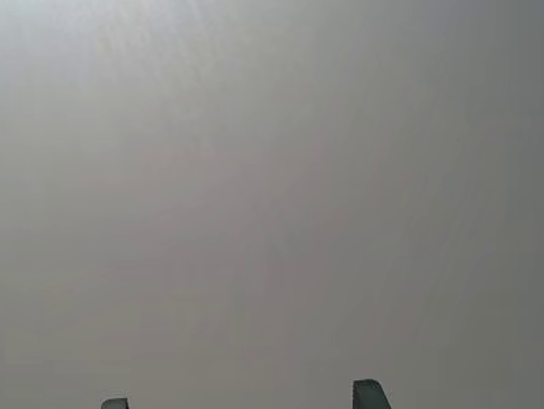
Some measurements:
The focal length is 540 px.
What's the z-distance of the spot at (252, 78) from the camera?
1. 146.7 cm
2. 78.9 cm
3. 22.8 cm
4. 42.5 cm
Answer: 4. 42.5 cm
Estimate the distance that separates the spot at (369, 372) and the spot at (275, 116).
1. 20.2 cm
2. 9.3 cm
Answer: 1. 20.2 cm
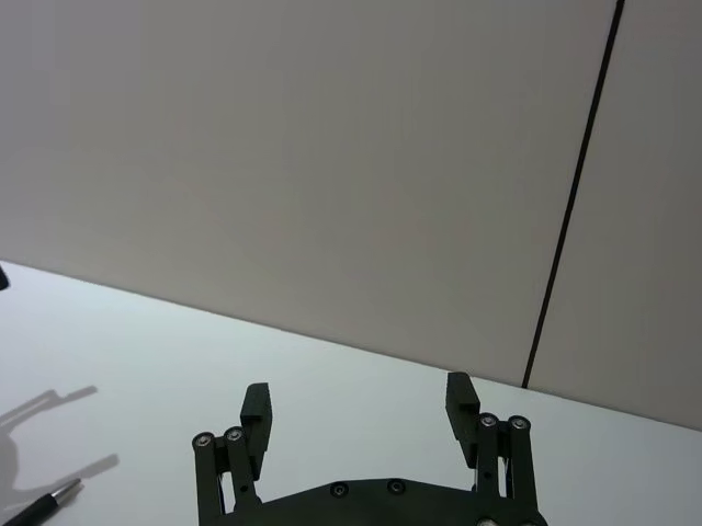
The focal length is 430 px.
What's the z-distance of the black pen seen at (49, 507) from the camera?
1. 27.3 cm
2. 13.2 cm
Answer: 1. 27.3 cm
Estimate the distance that separates the spot at (70, 493) and the black pen seen at (49, 507).
1. 1.8 cm
2. 3.2 cm
3. 9.8 cm
4. 5.6 cm
Answer: 1. 1.8 cm
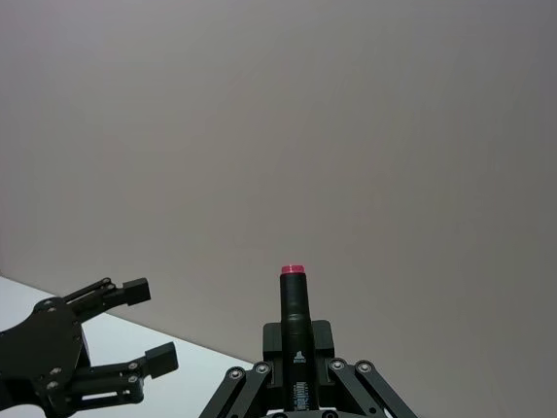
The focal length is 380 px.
What's the z-distance of the black pen seen at (293, 315) from the camera?
1. 15.1 cm
2. 25.2 cm
Answer: 1. 15.1 cm
Estimate the distance that separates the black pen seen at (293, 315) and the spot at (241, 269).
1. 69.2 cm
2. 33.4 cm
3. 143.4 cm
4. 296.9 cm
Answer: 2. 33.4 cm
